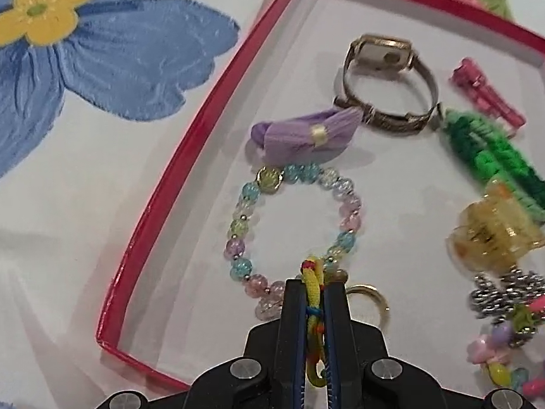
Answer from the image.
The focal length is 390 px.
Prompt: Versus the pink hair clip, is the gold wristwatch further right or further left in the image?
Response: left

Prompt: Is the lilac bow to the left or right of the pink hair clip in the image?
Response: left

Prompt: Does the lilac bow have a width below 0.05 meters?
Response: yes

